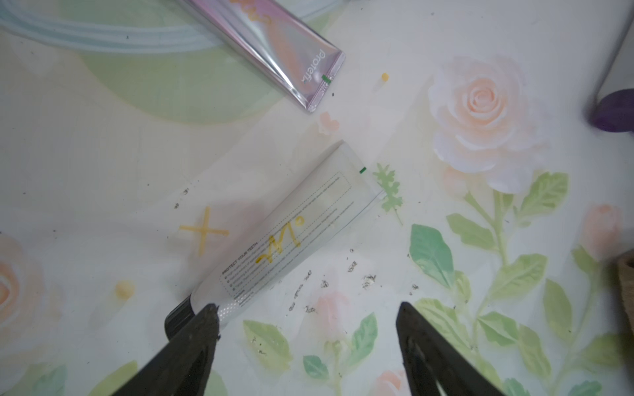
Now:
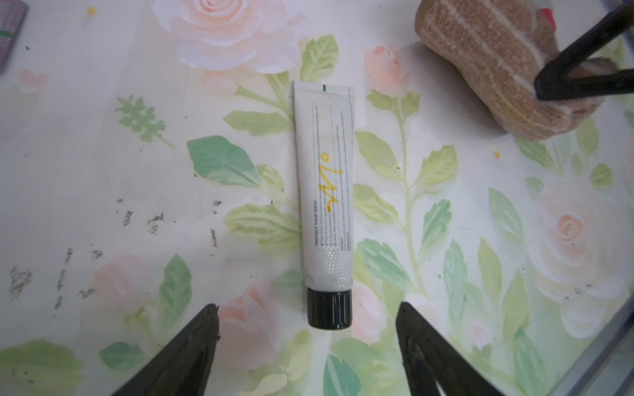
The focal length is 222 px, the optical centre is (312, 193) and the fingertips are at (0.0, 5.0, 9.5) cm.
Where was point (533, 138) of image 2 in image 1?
out of view
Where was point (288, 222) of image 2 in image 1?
[459, 331]
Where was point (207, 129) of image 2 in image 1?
[430, 220]
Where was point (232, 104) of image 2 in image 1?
[457, 206]
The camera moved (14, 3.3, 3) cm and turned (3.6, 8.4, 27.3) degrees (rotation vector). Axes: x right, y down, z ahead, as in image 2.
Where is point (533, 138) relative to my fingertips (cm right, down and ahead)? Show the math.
In image 1: out of view, so can't triangulate
Depth ≈ 16.8 cm
Right of the camera ≈ 16.9 cm
Down from the camera ≈ -3.9 cm
Offset = (right, down, depth) − fingertips = (16.9, -3.9, 16.8) − (0.0, 5.0, 9.5) = (16.9, -8.9, 7.3) cm
Is that point where the fingertips would close? no
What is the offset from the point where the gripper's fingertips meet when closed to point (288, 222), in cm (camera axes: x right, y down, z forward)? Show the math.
In image 1: (459, 331)
Lens distortion: small
With the camera's turn undone = (459, 331) rotated by (-3.6, -8.4, -27.3) degrees = (465, 265)
Disparity in x = 465 − 288 = 177 px
Pixels from centre = 465 − 312 = 153 px
Depth = (focal length × move right − pixels from centre × move ahead) / disparity = (222 × 14 − 153 × 3) / 177 = (3108 − 459) / 177 = 2649 / 177 = 15.0 cm
Right of the camera = (x − centre x) × depth / focal length = (288 − 312) × 15.0 / 222 = -1.6 cm
Down from the camera = (y − centre y) × depth / focal length = (222 − 193) × 15.0 / 222 = 2.0 cm
Offset = (right, down, depth) − fingertips = (-1.6, 2.0, 15.0) − (0.0, 5.0, 9.5) = (-1.6, -3.0, 5.5) cm
Is that point where the fingertips would close? no
